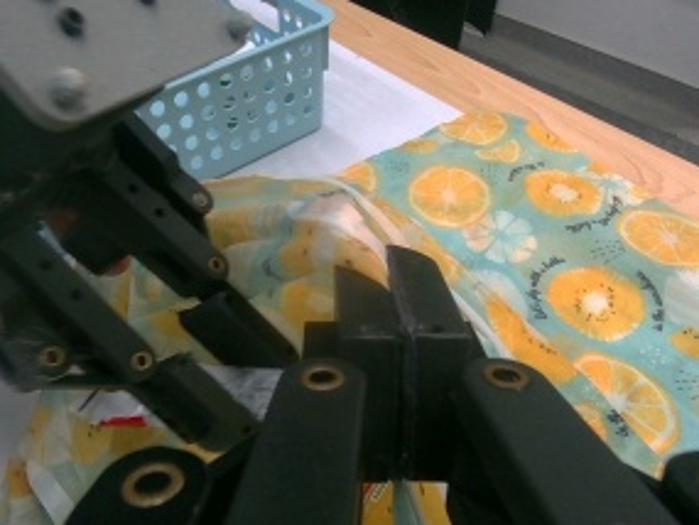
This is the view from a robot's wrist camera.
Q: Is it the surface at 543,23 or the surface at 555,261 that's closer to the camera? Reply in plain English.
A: The surface at 555,261.
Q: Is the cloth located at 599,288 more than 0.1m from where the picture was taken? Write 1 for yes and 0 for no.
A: 1
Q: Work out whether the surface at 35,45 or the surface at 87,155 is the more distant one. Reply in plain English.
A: That would be the surface at 87,155.
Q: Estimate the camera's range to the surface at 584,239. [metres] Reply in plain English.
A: Its depth is about 0.306m.
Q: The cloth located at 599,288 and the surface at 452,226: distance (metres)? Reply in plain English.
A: roughly 0.087m
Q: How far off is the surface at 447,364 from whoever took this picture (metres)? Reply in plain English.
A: That's 0.080m.
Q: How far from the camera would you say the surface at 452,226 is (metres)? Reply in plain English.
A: Roughly 0.322m from the viewpoint.
